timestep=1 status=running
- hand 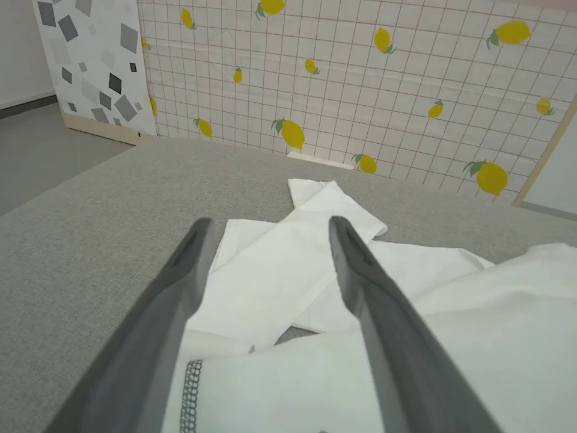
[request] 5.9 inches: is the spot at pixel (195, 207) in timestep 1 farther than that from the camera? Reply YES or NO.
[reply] YES
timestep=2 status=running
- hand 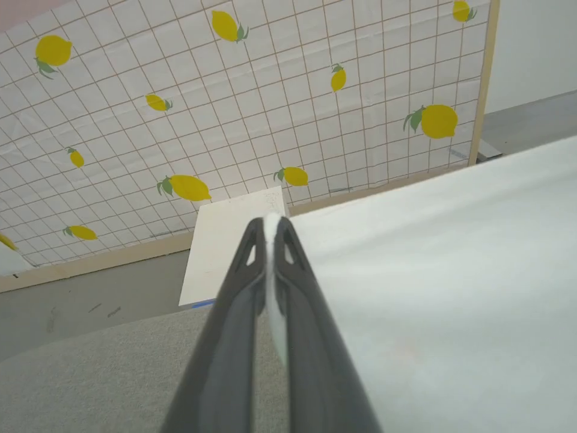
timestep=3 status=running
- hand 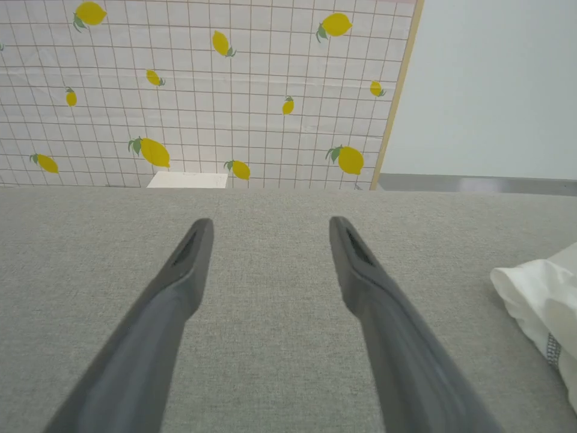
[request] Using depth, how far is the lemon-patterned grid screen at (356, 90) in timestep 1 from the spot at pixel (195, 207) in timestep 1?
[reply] 26.5 inches
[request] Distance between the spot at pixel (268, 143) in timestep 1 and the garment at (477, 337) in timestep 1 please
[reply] 34.4 inches
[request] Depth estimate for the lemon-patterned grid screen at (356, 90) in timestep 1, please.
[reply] 32.6 inches
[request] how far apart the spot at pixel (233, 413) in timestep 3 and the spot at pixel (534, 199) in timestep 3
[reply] 19.0 inches
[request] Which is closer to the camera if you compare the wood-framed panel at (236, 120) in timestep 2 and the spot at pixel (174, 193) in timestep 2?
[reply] the wood-framed panel at (236, 120) in timestep 2
